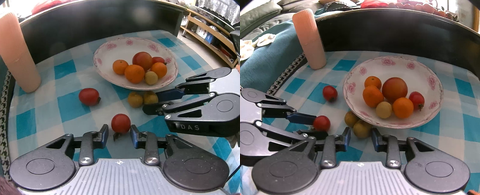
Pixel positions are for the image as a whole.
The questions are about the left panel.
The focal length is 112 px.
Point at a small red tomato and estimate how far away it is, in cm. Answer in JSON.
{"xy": [120, 123], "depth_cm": 14.4}
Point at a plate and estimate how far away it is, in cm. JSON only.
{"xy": [120, 43], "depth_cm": 26.9}
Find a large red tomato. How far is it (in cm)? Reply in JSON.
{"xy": [142, 60], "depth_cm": 20.4}
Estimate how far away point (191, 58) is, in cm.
28.9
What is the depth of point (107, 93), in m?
0.210
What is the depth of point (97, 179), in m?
0.044
